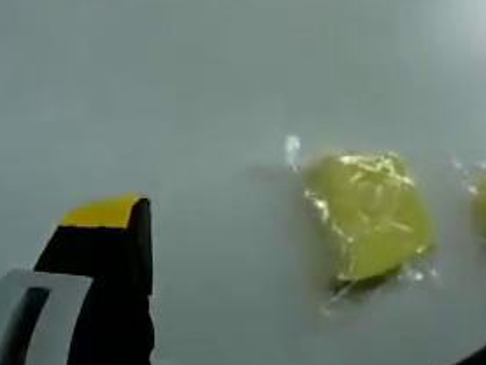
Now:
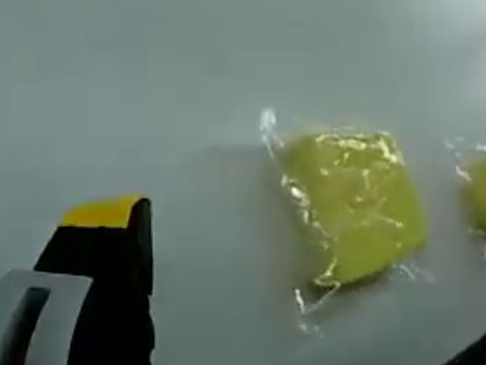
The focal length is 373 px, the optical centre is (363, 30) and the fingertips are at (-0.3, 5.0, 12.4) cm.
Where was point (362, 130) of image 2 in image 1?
[373, 153]
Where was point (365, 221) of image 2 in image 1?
[378, 227]
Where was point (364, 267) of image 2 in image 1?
[378, 265]
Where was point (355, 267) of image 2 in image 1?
[370, 265]
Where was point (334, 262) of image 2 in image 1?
[350, 260]
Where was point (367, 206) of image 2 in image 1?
[379, 213]
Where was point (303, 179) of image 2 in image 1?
[323, 192]
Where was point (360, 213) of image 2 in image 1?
[373, 220]
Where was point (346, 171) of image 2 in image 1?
[360, 185]
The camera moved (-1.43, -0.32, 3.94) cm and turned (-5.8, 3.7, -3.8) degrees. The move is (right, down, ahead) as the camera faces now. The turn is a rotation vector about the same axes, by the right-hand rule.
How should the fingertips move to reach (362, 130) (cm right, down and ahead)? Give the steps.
Same point in image 1: (373, 153)
Lens distortion: too large to triangulate
Depth ≈ 27.5 cm
Right of the camera ≈ -0.1 cm
Down from the camera ≈ 7.6 cm
Offset = (right, down, depth) - fingertips = (-0.1, 7.6, 27.5) - (-0.3, 5.0, 12.4) = (0.2, 2.6, 15.1) cm
Between the fingers? no
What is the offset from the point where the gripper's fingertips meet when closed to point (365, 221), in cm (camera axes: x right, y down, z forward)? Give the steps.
Same point in image 1: (378, 227)
Lens distortion: large, but it mostly cancels out here
Corrected for the turn = (378, 227) rotated by (5.8, -3.7, 3.8) degrees = (342, 181)
Parallax in y = 181 - 221 = -40 px
Pixels from centre = 181 - 30 = 151 px
Depth = (focal length * move down - pixels from centre * move ahead) / parallax = (373 * (-0.32) - 151 * 3.94) / (-40) = (-119.36 - 594.94) / (-40) = -714.3 / (-40) = 17.9 cm
Right of the camera ≈ 0.1 cm
Down from the camera ≈ 10.2 cm
Offset = (right, down, depth) - fingertips = (0.1, 10.2, 17.9) - (-0.3, 5.0, 12.4) = (0.4, 5.2, 5.5) cm
Between the fingers? no
